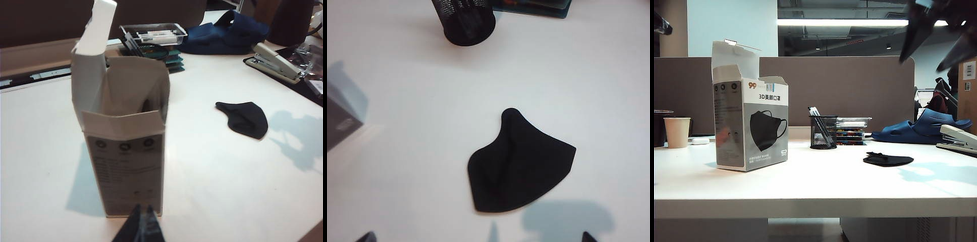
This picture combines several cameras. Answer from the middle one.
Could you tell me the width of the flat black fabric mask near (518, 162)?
About 3.6 in, judging by the image.
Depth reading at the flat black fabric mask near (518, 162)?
Somewhere near 11.9 in.
